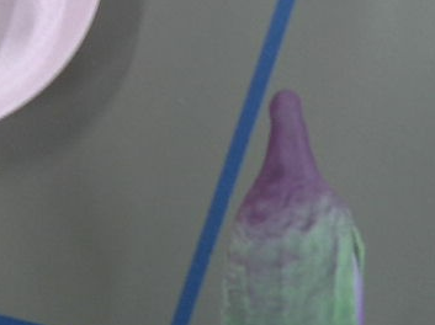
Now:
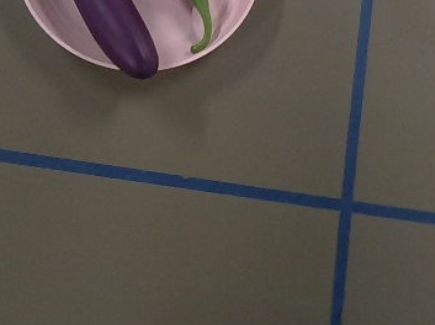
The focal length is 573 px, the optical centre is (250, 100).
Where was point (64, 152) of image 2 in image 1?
out of view
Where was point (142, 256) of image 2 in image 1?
out of view
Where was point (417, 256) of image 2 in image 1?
out of view
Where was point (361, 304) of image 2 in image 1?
out of view
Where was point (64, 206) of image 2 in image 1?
out of view
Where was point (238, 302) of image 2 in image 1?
out of view
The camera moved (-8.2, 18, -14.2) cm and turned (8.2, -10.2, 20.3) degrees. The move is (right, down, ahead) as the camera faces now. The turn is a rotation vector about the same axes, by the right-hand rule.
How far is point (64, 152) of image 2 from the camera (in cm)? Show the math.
In image 1: out of view, so can't triangulate
Depth by eye ≈ 43.7 cm
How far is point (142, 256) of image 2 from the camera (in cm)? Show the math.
In image 1: out of view, so can't triangulate
Depth by eye ≈ 42.7 cm
